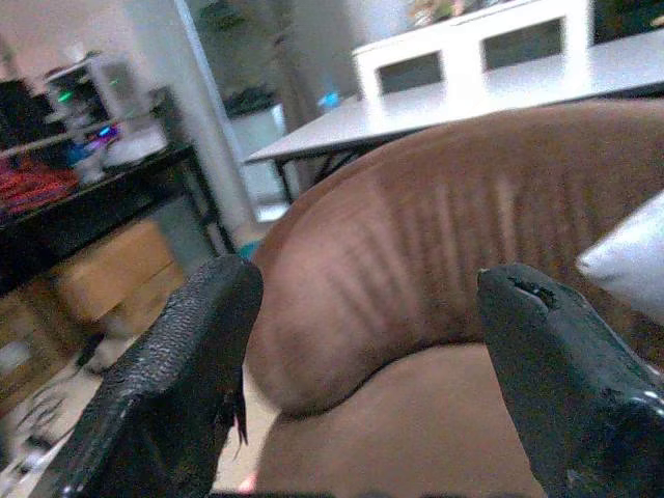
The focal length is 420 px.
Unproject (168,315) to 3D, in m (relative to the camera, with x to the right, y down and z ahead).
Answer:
(-0.028, 0.011, 0.071)

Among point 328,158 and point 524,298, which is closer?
point 524,298

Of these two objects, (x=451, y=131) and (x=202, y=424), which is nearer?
(x=202, y=424)

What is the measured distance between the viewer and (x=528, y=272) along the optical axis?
8.9 cm

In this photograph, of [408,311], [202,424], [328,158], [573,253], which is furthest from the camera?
[328,158]

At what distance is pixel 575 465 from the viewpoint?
0.065 m

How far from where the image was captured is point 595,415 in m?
0.060

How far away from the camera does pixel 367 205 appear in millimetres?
737

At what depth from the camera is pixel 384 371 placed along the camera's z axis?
2.470 ft

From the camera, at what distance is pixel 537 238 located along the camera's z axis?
656 millimetres

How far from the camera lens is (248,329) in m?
0.090

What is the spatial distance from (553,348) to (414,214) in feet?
2.195

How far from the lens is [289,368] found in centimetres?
66.0

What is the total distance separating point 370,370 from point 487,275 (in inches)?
27.06

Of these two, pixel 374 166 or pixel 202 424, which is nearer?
pixel 202 424

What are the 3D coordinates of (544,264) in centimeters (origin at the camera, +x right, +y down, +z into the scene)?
(32.4, 2.2, 65.5)

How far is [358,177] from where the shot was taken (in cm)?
75.8

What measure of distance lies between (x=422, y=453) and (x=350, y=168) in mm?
486

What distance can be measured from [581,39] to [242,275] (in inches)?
56.63

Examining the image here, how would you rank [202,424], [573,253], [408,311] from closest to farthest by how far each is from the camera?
[202,424]
[573,253]
[408,311]

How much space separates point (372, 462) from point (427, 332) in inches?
10.45

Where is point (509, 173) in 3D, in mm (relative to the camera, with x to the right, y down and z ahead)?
(279, -123, 676)
